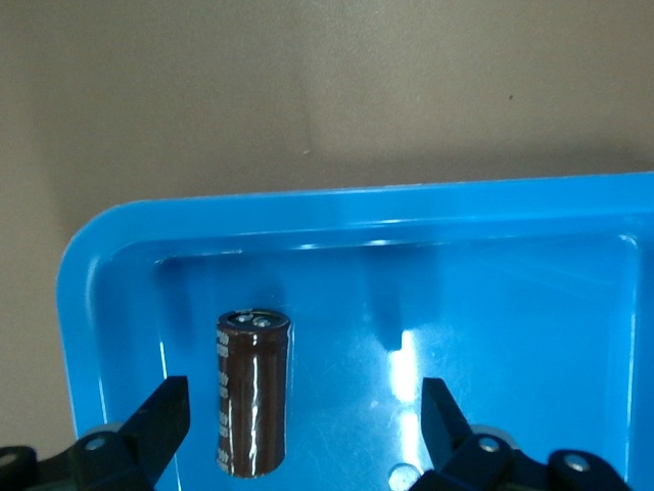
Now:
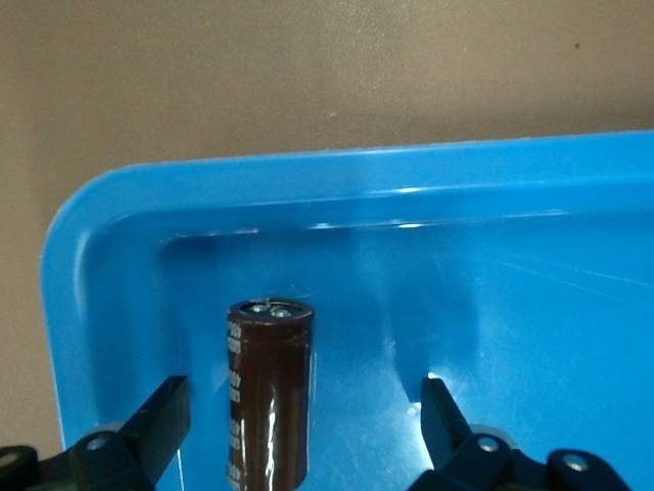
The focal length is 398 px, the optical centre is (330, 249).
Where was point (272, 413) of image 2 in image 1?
[255, 407]
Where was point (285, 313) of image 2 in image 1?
[266, 323]
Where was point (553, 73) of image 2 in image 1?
[492, 119]
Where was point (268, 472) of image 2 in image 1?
[251, 455]
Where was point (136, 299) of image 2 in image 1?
[136, 310]
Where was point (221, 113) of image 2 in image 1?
[209, 149]
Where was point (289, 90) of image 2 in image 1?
[269, 130]
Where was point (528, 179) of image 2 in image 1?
[463, 215]
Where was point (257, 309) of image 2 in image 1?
[241, 319]
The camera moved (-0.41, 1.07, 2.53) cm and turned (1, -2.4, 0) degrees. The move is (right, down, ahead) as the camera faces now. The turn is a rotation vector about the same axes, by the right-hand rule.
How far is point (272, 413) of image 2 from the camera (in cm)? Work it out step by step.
Same point in image 1: (255, 407)
Lens distortion: small
Without the rotation = (255, 407) rotated by (-1, 2.4, 0) degrees = (272, 414)
Disparity in y = 414 - 413 = 1 px, too small to triangulate
Estimated depth ≈ 12.8 cm
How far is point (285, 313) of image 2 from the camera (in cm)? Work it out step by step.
Same point in image 1: (266, 323)
Lens distortion: small
Without the rotation = (266, 323) rotated by (-1, 2.4, 0) degrees = (283, 330)
Disparity in y = 330 - 313 = 17 px
Pixels from centre = 330 - 249 = 81 px
Depth = (focal length * move down - pixels from centre * move ahead) / disparity = (398 * 1.07 - 81 * 2.53) / 17 = (425.86 - 204.93) / 17 = 220.93 / 17 = 13.0 cm
